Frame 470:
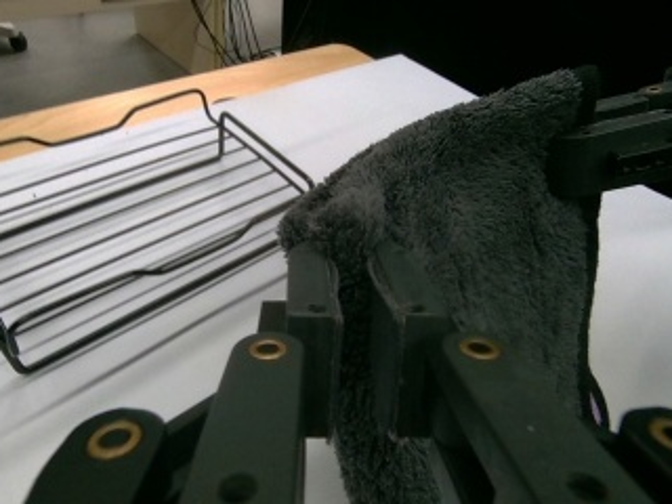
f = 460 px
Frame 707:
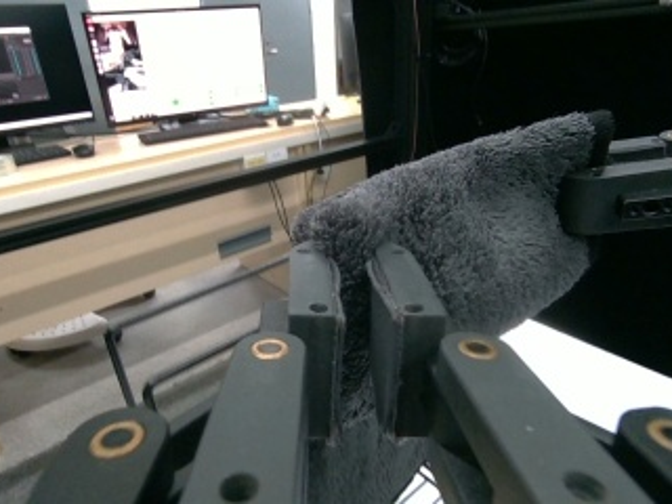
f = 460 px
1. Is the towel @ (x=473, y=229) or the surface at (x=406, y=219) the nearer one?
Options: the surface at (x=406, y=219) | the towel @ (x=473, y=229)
the surface at (x=406, y=219)
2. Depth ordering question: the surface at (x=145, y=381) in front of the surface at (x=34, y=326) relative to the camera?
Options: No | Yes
No
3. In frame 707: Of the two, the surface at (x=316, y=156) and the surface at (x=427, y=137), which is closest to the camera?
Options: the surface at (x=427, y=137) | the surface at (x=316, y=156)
the surface at (x=316, y=156)
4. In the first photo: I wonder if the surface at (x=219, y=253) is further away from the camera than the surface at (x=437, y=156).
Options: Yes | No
Yes
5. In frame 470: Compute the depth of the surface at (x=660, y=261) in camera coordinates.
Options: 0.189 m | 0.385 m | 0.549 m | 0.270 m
0.385 m
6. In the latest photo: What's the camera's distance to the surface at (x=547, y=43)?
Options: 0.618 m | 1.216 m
1.216 m
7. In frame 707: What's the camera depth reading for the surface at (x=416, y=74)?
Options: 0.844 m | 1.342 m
1.342 m
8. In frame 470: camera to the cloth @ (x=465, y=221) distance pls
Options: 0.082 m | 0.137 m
0.137 m
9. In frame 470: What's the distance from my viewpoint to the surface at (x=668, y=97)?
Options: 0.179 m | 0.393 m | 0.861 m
0.179 m
